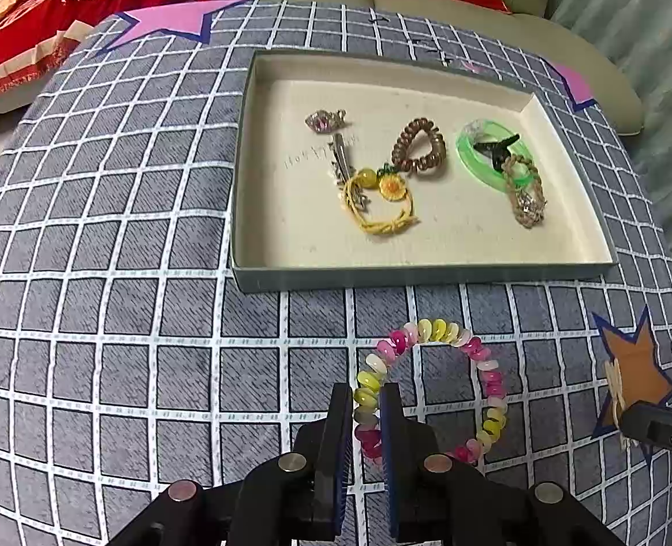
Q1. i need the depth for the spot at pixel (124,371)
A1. around 18.0 cm

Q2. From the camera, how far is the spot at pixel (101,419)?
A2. around 16.5 cm

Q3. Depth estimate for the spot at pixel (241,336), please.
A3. around 19.8 cm

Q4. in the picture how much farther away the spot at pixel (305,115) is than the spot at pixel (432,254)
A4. around 3.9 cm

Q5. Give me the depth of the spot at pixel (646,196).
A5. around 33.4 cm

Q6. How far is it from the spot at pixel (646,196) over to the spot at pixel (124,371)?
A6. around 58.3 cm

